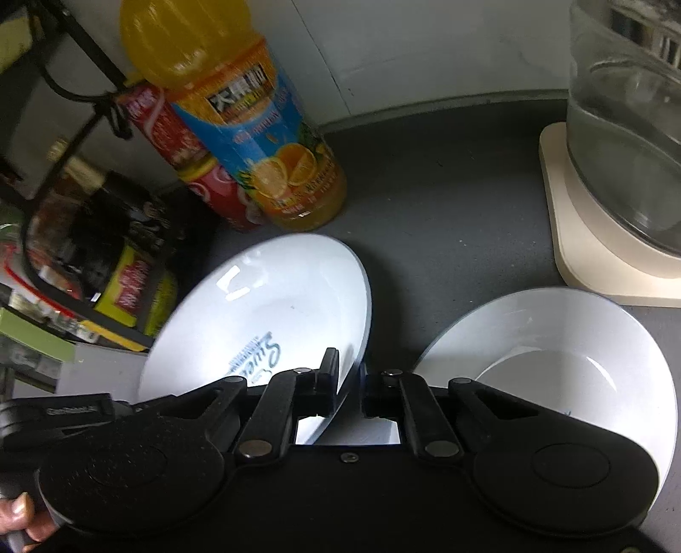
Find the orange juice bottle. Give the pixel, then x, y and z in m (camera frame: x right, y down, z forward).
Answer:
[255,141], at (-0.063, -0.093, 0.187)

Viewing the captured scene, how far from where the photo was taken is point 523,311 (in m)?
0.158

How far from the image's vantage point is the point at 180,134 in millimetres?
212

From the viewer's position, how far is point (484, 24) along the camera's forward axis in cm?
16.5

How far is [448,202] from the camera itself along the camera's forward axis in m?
0.241

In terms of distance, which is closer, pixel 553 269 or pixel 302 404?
pixel 302 404

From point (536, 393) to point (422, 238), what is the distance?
0.139 metres

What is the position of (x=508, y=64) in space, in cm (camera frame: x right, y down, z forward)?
(13.1, -18.0, 19.1)

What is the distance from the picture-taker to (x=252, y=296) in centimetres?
22.1

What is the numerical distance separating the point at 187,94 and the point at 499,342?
0.779ft

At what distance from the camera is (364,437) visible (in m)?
0.184

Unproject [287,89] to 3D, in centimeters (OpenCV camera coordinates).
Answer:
(-4.4, -13.0, 18.3)

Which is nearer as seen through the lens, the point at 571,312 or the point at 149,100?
the point at 571,312

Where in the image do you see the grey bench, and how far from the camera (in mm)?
(459,213), 232 mm

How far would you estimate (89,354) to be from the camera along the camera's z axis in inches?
13.61

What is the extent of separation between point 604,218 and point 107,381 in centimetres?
52.0

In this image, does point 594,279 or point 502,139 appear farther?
point 502,139

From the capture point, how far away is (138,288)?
23.0cm

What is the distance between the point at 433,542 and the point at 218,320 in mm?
218
